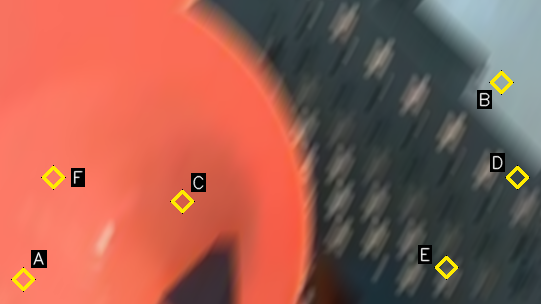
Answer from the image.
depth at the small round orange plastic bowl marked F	6.0 in
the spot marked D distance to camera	6.5 in
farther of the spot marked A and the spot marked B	The spot marked B
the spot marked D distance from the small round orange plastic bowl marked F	5.5 in
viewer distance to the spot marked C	5.9 in
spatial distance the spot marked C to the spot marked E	3.3 in
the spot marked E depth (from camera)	6.4 in
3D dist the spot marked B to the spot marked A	45.4 in
